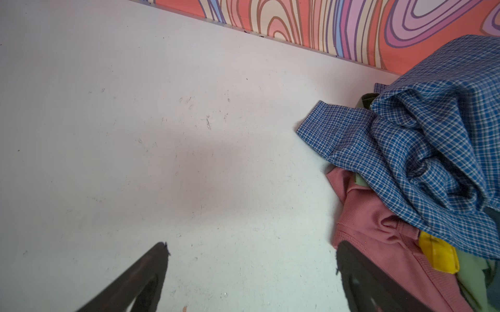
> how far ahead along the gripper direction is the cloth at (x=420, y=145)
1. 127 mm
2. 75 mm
1.
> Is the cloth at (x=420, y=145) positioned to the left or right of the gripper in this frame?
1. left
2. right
2.
